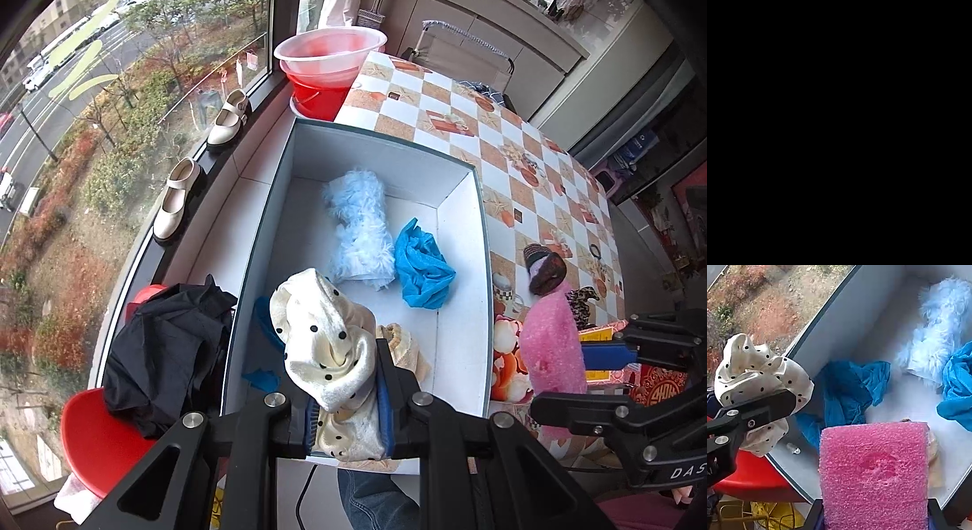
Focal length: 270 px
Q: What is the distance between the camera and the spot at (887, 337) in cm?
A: 33.7cm
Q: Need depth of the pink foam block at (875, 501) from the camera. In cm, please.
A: 9.8cm
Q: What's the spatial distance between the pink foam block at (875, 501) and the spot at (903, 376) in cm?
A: 23.5cm
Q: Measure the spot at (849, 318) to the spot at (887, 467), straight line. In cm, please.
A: 24.1cm
